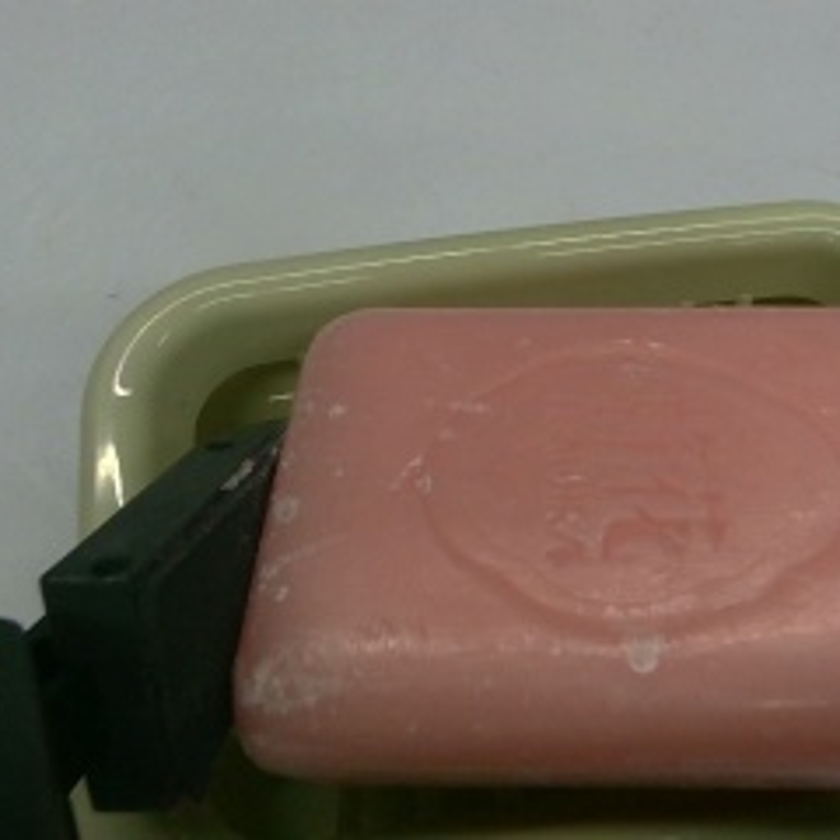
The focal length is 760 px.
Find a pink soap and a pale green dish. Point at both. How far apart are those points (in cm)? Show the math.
Pink soap: pixel (638, 568), depth ≈ 6.5 cm
Pale green dish: pixel (194, 369), depth ≈ 10.4 cm
Difference in the image plane ≈ 5.9 cm
Depth difference = 10.4 - 6.5 = 3.9 cm
Total distance = sqrt(difference in the image plane^2 + depth difference^2) = sqrt(5.9^2 + 3.9^2) = 7.1 cm
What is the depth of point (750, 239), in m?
0.114
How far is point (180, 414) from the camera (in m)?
0.103
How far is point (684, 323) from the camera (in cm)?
7.7
